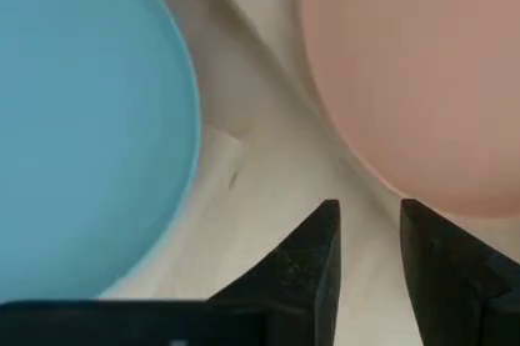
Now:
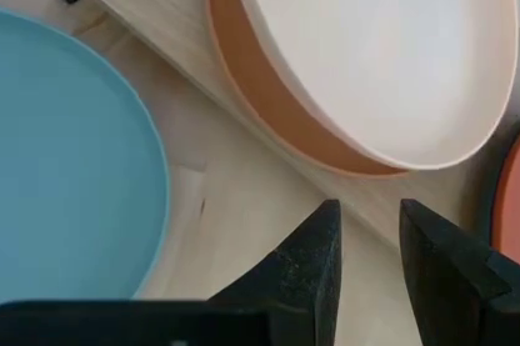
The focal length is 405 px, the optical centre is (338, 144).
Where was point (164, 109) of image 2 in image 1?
[212, 57]
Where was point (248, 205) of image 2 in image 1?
[284, 189]
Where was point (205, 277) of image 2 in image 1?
[220, 259]
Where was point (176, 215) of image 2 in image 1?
[202, 183]
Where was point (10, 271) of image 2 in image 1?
[12, 206]
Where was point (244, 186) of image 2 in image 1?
[285, 166]
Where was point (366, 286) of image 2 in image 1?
[397, 308]
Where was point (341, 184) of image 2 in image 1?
[400, 197]
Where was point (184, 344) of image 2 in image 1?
on the gripper
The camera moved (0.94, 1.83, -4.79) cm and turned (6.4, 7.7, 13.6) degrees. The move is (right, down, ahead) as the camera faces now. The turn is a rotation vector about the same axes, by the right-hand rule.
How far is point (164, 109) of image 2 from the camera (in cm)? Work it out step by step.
Match in image 1: (212, 57)
Lens distortion: small
With the camera's turn undone = (212, 57) rotated by (-6.4, -7.7, -13.6) degrees = (139, 139)
Parallax in y = 139 - 109 = 30 px
Pixels from centre = 139 - 144 = -5 px
Depth = (focal length · move down - pixels from centre · move ahead) / parallax = (405 · 1.83 - (-5) · (-4.79)) / 30 = (741.15 - 23.95) / 30 = 717.2 / 30 = 23.9 cm
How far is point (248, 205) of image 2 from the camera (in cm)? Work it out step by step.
Match in image 1: (284, 189)
Lens distortion: small
With the camera's turn undone = (284, 189) rotated by (-6.4, -7.7, -13.6) degrees = (244, 256)
Parallax in y = 256 - 205 = 51 px
Pixels from centre = 256 - 144 = 112 px
Depth = (focal length · move down - pixels from centre · move ahead) / parallax = (405 · 1.83 - 112 · (-4.79)) / 51 = (741.15 - (-536.48)) / 51 = 1277.63 / 51 = 25.1 cm
